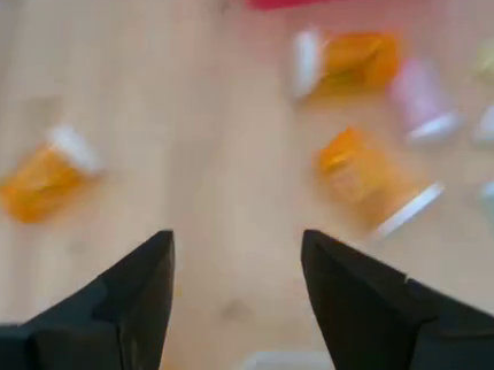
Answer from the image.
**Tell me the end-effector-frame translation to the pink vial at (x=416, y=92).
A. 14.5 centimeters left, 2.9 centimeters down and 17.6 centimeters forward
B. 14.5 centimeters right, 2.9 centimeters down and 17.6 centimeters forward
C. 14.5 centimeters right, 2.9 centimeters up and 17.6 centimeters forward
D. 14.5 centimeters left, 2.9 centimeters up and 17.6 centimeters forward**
C

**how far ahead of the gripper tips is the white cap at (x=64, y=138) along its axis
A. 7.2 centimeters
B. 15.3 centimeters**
B

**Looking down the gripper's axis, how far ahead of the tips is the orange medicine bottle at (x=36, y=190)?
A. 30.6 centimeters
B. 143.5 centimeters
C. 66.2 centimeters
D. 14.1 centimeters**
D

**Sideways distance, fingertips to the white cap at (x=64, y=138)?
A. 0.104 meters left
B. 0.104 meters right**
A

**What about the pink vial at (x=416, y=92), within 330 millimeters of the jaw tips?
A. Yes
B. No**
A

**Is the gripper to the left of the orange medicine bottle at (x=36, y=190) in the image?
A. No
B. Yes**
A

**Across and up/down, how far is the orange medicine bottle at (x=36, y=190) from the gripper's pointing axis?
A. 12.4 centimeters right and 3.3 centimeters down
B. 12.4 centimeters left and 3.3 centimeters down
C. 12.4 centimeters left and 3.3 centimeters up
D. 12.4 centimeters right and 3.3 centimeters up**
B

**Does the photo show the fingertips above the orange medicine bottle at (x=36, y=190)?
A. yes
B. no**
B

